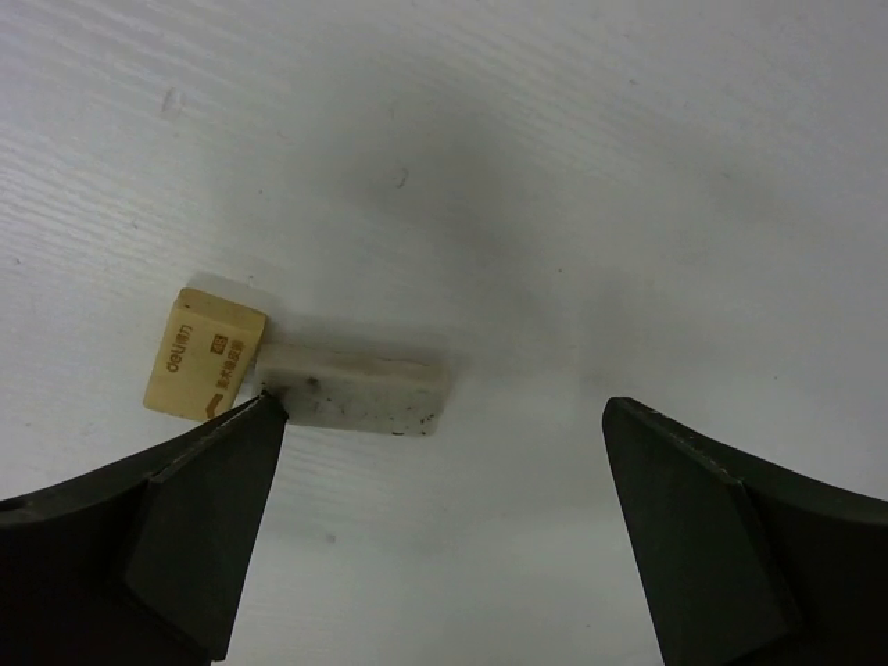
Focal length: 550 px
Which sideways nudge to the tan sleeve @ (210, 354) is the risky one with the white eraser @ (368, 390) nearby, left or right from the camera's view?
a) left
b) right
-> b
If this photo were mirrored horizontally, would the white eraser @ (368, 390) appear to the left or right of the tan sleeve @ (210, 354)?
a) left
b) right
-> a
